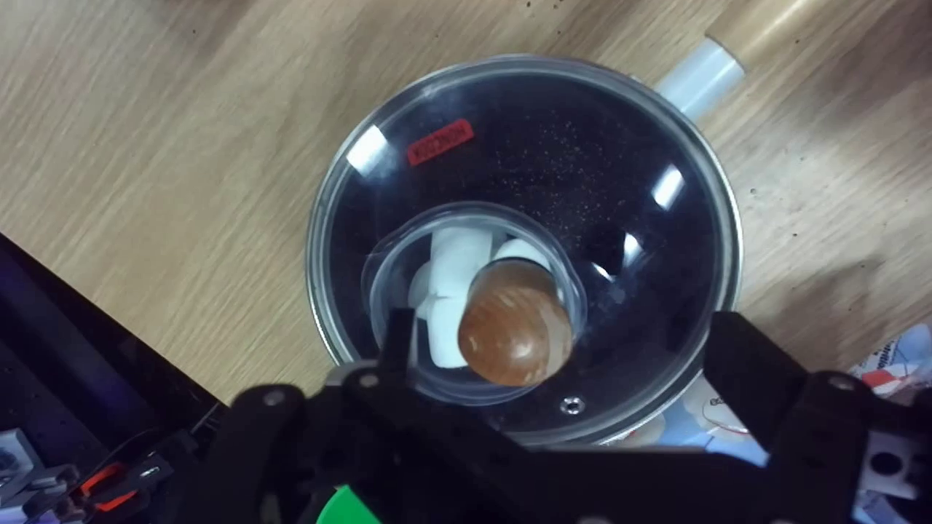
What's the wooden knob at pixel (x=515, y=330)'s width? approximately 3.1 cm
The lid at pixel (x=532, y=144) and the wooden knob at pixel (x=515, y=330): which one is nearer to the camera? the wooden knob
